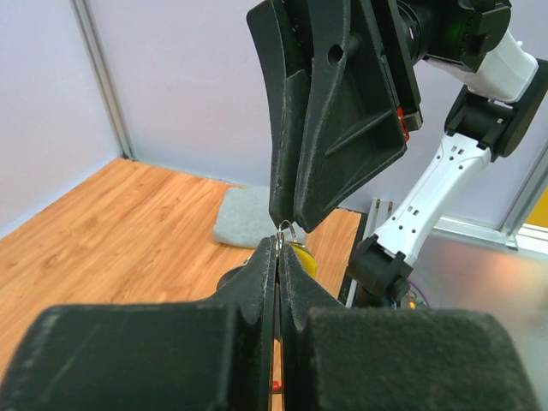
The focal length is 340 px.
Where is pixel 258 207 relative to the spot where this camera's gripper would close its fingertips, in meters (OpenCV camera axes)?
(-0.047, -0.020, 0.609)

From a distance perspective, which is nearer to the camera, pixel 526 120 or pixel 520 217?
pixel 526 120

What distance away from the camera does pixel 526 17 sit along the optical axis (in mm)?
521

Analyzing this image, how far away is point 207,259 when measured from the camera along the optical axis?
668mm

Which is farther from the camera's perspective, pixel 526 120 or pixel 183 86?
pixel 183 86

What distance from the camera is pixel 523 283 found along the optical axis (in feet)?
2.06

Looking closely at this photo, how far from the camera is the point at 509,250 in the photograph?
694mm

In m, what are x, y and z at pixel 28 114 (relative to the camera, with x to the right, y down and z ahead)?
(-0.546, -0.205, 0.719)

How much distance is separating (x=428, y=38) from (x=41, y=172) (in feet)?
2.80

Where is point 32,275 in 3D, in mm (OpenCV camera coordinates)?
(-472, 128, 631)

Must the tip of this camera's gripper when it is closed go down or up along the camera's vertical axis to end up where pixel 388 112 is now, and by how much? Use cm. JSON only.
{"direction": "up", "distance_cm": 6.8}

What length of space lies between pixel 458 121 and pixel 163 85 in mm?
675

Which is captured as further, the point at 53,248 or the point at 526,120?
the point at 53,248

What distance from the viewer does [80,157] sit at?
34.05 inches

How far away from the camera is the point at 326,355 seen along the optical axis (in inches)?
1.25

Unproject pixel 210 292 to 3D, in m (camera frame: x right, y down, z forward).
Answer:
(-0.125, 0.152, 0.607)

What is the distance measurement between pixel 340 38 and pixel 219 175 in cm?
81.5

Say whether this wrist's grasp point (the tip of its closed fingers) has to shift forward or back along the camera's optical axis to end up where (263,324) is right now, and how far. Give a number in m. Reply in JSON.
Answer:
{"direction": "back", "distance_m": 0.087}

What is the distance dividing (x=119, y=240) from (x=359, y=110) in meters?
0.67

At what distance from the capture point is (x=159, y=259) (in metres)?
0.67

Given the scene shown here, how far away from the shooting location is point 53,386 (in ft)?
0.10

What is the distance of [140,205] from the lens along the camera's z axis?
0.80 metres

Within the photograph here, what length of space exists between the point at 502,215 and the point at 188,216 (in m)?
0.70

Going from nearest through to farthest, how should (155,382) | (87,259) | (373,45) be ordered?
(155,382) < (373,45) < (87,259)

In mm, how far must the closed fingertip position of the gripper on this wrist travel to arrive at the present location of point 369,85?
95

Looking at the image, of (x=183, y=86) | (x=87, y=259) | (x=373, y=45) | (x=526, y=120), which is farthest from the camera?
(x=183, y=86)

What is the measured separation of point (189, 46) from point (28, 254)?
0.56m
